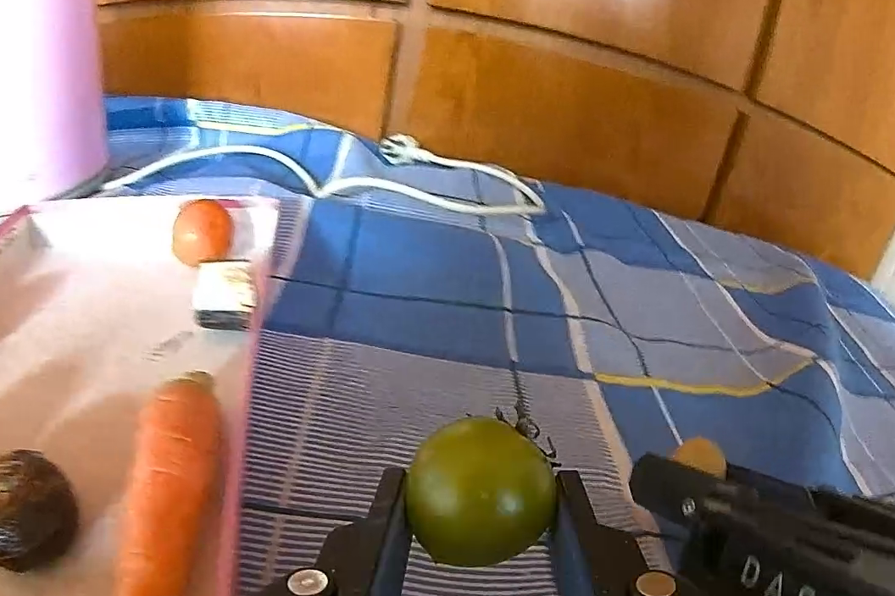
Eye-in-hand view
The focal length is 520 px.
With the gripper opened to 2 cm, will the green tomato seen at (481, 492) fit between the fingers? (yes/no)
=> no
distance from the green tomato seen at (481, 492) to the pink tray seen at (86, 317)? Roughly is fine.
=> About 23 cm.
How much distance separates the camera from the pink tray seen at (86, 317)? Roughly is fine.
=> Approximately 21 cm.
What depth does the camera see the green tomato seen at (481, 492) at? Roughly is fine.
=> It's 10 cm away.
